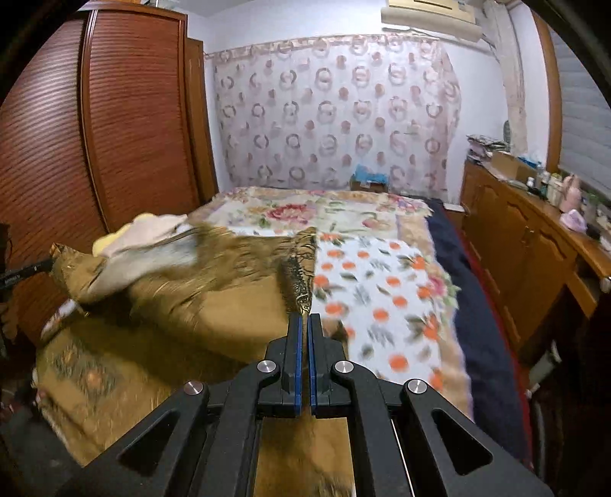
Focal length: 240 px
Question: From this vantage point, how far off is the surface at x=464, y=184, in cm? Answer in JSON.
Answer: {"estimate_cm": 171}

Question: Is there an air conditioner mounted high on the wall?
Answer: Yes, there is an air conditioner near the ceiling.

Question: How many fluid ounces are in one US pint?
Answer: There are 16 US fluid ounces in one US pint.

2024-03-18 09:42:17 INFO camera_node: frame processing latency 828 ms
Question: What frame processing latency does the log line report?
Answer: The log line reports a latency of 828 ms.

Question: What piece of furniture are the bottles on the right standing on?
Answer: On the wooden cabinet

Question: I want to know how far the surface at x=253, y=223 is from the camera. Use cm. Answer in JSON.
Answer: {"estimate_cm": 108}

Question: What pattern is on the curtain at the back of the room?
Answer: The curtain has a pattern of rings and smaller spots.

